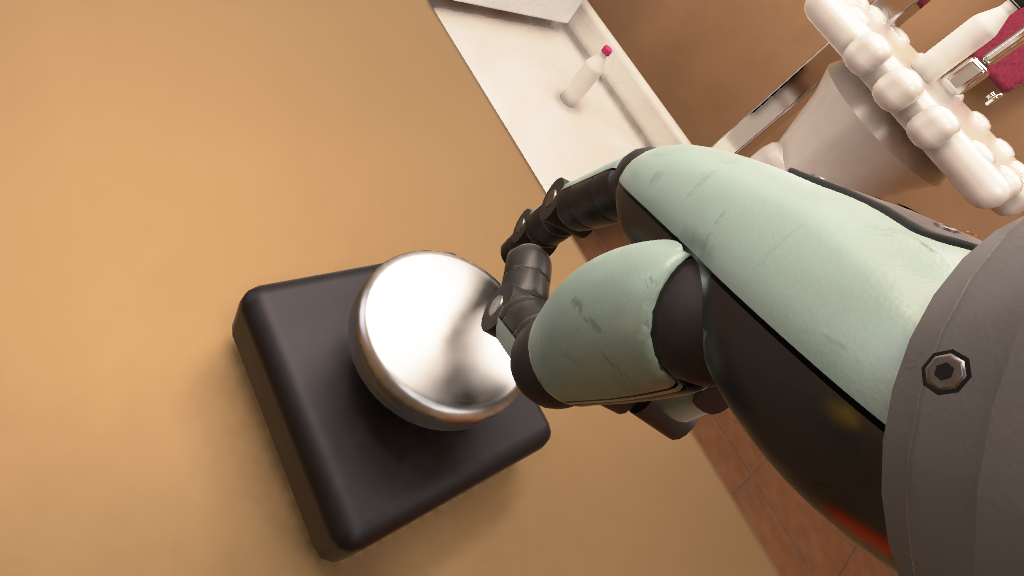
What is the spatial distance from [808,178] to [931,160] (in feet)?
4.73

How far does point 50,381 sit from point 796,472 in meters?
0.22

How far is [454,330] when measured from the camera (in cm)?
18.5

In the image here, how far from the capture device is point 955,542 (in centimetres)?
4.4

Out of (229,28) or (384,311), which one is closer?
(384,311)

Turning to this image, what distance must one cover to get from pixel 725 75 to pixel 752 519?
169.9cm

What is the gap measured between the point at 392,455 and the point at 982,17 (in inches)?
57.00

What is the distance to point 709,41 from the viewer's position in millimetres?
2249

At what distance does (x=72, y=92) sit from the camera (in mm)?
232

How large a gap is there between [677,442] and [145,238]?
28.4cm

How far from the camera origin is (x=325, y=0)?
1.170 feet

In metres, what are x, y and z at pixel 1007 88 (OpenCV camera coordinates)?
(1.438, -0.579, 1.567)

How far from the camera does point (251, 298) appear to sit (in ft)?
0.63

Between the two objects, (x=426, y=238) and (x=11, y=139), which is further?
(x=426, y=238)

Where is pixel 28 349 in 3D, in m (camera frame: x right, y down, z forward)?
(-0.159, 0.020, 0.178)

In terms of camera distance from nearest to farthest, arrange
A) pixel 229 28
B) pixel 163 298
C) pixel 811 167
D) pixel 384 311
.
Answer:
pixel 384 311 < pixel 163 298 < pixel 229 28 < pixel 811 167

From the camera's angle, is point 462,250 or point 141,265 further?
point 462,250

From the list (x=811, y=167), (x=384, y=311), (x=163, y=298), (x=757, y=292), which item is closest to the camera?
(x=757, y=292)

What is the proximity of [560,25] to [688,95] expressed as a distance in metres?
0.66

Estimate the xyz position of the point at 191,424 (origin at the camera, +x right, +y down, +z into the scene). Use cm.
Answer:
(-11.3, 4.8, 19.1)

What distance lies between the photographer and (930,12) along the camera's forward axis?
172.9cm

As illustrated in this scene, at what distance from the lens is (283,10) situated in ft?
1.08

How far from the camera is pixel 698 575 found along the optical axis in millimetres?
272
